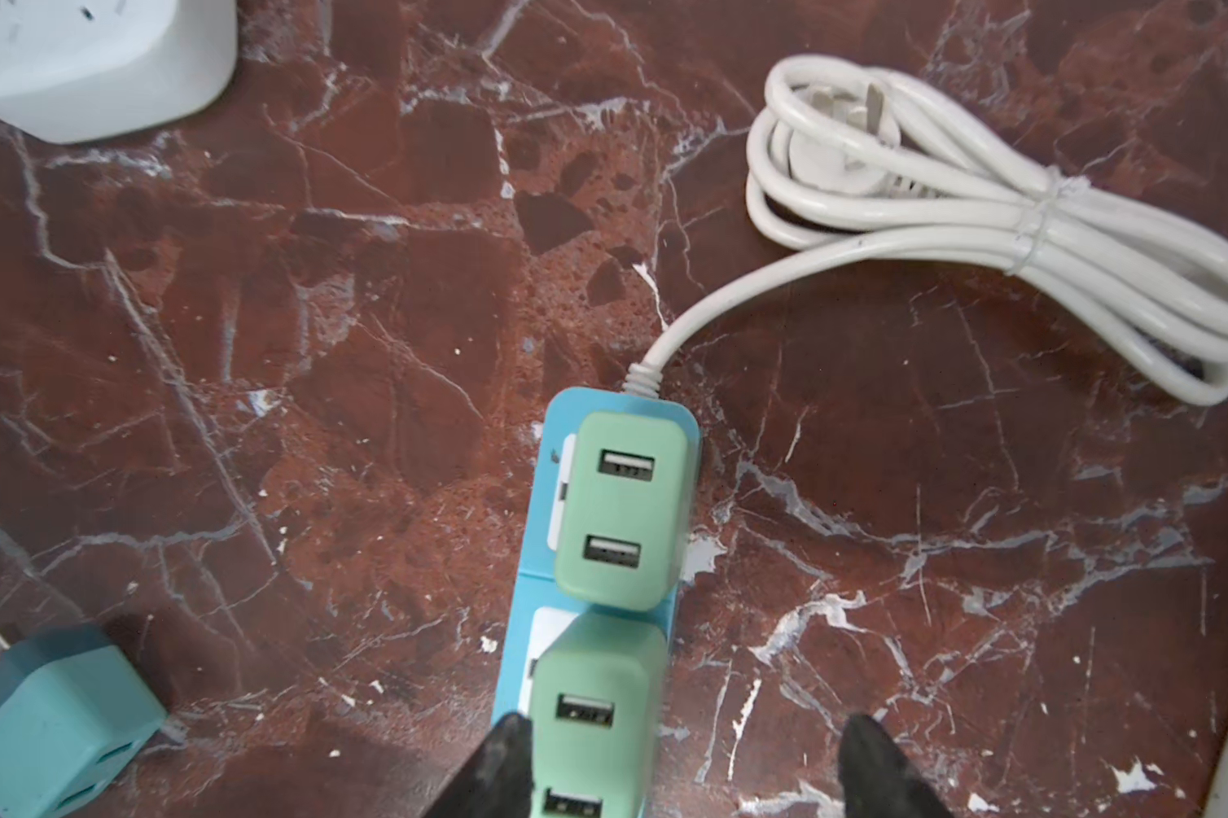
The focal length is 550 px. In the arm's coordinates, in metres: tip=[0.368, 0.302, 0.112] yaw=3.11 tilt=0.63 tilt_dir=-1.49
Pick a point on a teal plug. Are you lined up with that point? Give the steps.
Teal plug: at (49, 728)
Where the gripper would land if it went straight down: (696, 626)
Gap right in the image ~ -0.206 m
Gap up in the image ~ -0.026 m
Image right, in the arm's axes = (cos(yaw), sin(yaw)) = (cos(3.11), sin(3.11)) = (-1.000, 0.032)
Image up, in the arm's axes = (-sin(yaw), cos(yaw)) = (-0.032, -1.000)
Move = gap right * image right + gap up * image up = -0.206 * (-1.000, 0.032) + (-0.026) * (-0.032, -1.000) = (0.207, 0.019) m
Target = tip + move = (0.368, 0.302) + (0.207, 0.019) = (0.575, 0.321) m
Length of the move = sqrt(0.207**2 + 0.019**2) = 0.208 m
Lined up (within 0.02 m)? 0.208 >= 0.02, so no
